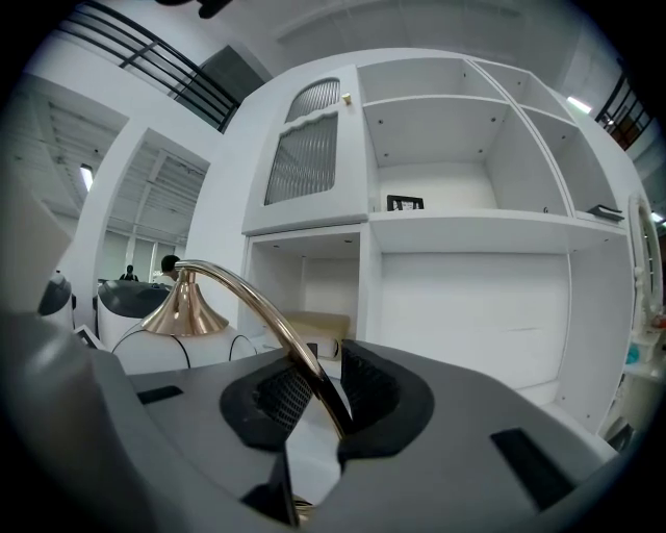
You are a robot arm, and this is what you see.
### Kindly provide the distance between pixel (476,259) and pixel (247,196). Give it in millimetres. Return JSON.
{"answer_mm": 1095}

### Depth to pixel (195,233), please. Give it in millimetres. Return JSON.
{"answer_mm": 1089}

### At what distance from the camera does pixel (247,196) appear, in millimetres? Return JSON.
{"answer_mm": 819}

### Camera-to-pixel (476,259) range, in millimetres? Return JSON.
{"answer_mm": 353}

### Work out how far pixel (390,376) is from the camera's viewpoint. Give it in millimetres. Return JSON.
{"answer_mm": 60}

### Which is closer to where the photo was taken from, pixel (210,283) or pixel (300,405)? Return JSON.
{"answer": "pixel (300,405)"}

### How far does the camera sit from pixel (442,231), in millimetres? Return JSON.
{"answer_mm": 250}

